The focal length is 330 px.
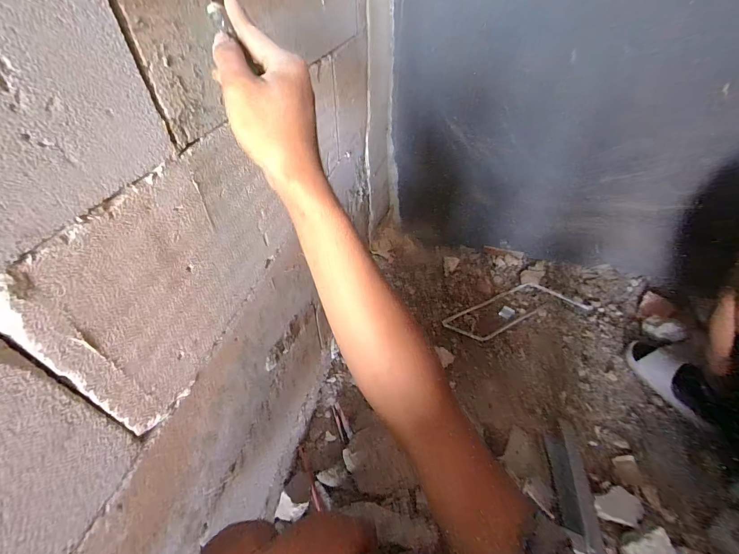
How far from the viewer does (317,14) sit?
50.9 centimetres

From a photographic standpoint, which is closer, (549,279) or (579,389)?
(579,389)

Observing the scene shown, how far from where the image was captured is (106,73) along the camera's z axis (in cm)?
22.1

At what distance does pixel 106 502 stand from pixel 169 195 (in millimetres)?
263

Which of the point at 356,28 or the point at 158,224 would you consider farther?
the point at 356,28

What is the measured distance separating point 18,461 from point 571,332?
1.249m

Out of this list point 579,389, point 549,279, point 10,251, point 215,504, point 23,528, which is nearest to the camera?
point 10,251

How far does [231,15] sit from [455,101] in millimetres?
966

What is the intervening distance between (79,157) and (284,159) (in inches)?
5.06

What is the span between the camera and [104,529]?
10.87 inches

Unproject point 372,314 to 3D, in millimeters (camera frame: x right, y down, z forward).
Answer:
(2, 31, 271)

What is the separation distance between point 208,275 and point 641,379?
1166 millimetres

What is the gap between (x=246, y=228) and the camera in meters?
0.413

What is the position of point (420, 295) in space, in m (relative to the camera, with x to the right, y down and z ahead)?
(0.191, 0.070, 1.239)

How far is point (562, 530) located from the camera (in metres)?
0.651

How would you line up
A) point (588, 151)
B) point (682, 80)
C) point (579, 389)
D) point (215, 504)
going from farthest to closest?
point (588, 151), point (579, 389), point (682, 80), point (215, 504)

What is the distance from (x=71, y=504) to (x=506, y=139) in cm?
119.7

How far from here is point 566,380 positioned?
3.187ft

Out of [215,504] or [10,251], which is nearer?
[10,251]

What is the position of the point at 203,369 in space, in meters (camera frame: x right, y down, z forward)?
(-0.187, 0.104, 0.373)

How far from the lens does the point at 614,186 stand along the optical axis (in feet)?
3.393

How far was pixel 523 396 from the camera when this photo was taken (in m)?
0.953

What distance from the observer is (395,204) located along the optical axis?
1295 millimetres
